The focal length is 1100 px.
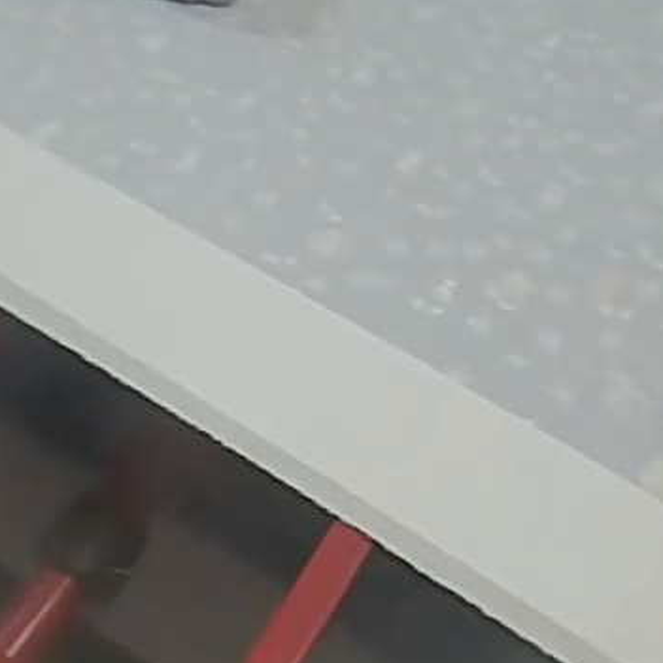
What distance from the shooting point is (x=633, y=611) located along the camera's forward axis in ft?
2.526

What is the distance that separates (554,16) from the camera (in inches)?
43.16

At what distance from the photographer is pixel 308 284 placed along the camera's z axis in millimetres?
868

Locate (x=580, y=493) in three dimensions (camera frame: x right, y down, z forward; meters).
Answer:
(0.171, 0.110, 0.794)

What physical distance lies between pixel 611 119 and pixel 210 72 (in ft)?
1.212

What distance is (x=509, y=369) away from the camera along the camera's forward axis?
33.10 inches

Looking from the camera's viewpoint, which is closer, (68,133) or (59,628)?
(68,133)

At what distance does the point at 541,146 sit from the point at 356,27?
0.719 feet

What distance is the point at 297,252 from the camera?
882 mm

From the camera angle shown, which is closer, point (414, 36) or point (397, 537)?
point (397, 537)

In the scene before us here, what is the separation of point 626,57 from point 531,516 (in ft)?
1.640

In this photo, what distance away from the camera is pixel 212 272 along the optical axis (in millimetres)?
872

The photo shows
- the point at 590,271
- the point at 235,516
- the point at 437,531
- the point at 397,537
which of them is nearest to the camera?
the point at 397,537

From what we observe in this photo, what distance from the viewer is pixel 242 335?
0.860m

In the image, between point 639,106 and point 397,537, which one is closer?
point 397,537

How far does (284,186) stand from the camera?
0.914 metres

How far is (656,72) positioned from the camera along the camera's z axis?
3.518ft

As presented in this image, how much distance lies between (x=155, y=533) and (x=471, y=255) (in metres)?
0.371

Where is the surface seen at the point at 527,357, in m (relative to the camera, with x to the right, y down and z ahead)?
(0.147, 0.018, 0.846)

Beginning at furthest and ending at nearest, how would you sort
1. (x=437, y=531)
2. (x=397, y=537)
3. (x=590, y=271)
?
(x=590, y=271)
(x=437, y=531)
(x=397, y=537)

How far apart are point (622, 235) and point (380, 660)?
0.573 m

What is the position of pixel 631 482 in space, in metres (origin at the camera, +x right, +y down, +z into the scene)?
(0.203, 0.101, 0.782)

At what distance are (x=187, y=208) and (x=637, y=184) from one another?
395 millimetres
